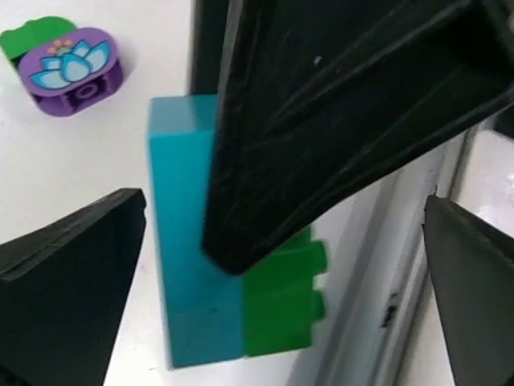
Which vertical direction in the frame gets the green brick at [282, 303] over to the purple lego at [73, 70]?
up
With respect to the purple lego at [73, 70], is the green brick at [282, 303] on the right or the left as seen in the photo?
right
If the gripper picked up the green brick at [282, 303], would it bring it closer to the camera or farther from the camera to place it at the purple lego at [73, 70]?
farther
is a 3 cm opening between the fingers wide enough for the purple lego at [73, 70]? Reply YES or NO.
NO
